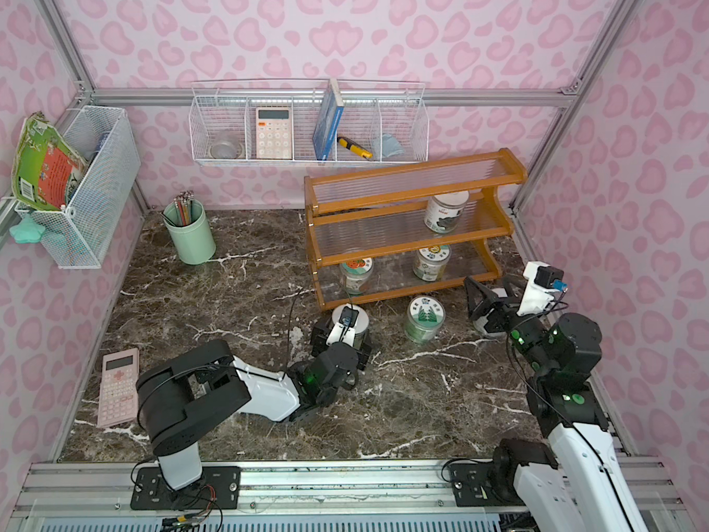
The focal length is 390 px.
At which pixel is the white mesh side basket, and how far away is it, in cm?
(78, 235), 74.2 cm
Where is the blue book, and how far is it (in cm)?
(327, 122), 89.7 cm
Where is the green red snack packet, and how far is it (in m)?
(46, 169), 0.748 m
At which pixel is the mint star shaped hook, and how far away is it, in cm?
(25, 231), 63.6 cm
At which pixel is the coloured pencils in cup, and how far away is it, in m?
(183, 202), 1.002 m
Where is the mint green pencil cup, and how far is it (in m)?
(193, 243), 1.035 m
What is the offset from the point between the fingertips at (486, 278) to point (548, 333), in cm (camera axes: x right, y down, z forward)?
2.3, 6.8, -15.8
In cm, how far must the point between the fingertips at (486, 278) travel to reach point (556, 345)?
19.9
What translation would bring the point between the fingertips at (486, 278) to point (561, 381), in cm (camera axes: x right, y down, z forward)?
3.6, 13.7, -16.8
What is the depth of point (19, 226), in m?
0.64
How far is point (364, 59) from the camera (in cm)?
93.0
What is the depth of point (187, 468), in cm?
60.1
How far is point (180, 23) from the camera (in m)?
0.86
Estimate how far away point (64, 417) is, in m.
0.88
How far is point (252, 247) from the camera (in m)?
1.14
